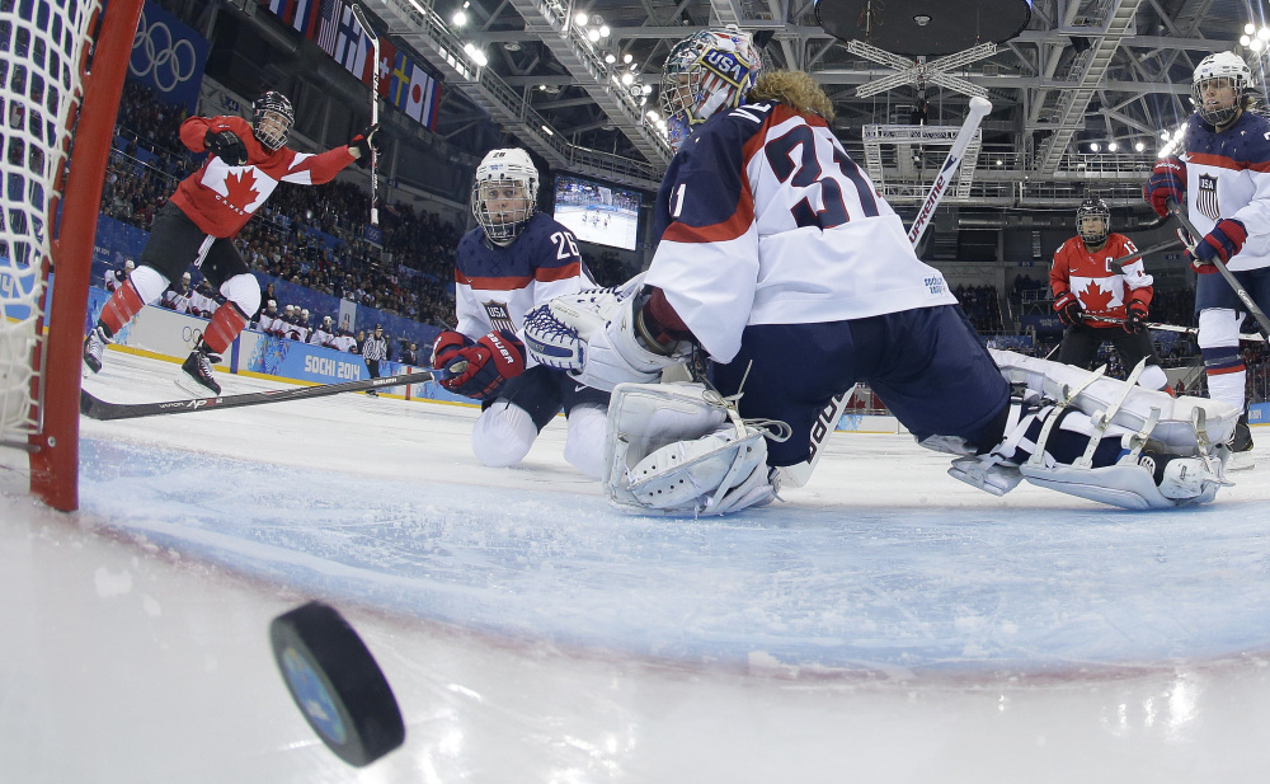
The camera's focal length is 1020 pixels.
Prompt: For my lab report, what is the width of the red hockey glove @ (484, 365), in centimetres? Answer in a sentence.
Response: In reality, the red hockey glove @ (484, 365) is 16.3 centimetres wide.

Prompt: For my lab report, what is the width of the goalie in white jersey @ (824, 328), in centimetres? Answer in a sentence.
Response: In reality, the goalie in white jersey @ (824, 328) is 68.9 centimetres wide.

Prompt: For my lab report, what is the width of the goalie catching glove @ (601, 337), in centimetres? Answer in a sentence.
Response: In reality, the goalie catching glove @ (601, 337) is 21.8 centimetres wide.

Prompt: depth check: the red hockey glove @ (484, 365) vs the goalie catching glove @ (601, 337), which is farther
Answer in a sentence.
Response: Of the pair the red hockey glove @ (484, 365) and the goalie catching glove @ (601, 337), the one farther out is the red hockey glove.

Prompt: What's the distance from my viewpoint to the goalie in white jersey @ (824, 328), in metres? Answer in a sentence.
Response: Measured from the camera, the goalie in white jersey @ (824, 328) is 2.011 metres away.

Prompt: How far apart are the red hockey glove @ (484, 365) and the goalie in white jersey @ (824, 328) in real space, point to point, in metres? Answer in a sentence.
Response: The distance separating the red hockey glove @ (484, 365) and the goalie in white jersey @ (824, 328) is roughly 1.453 metres.

